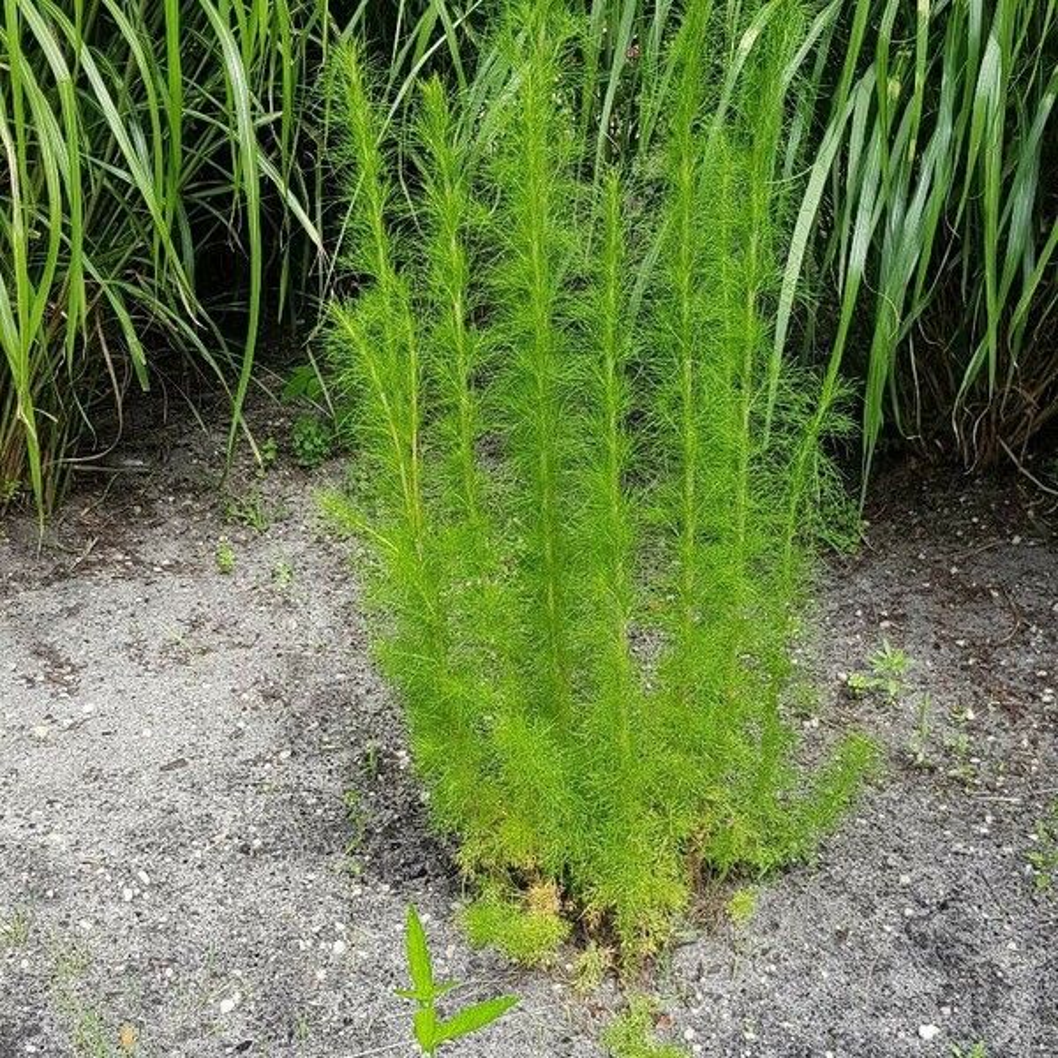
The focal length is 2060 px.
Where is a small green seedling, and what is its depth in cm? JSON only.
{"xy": [434, 991], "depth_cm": 166.8}
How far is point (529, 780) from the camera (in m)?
1.902
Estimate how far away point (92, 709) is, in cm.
242.8
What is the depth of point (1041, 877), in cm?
210.8
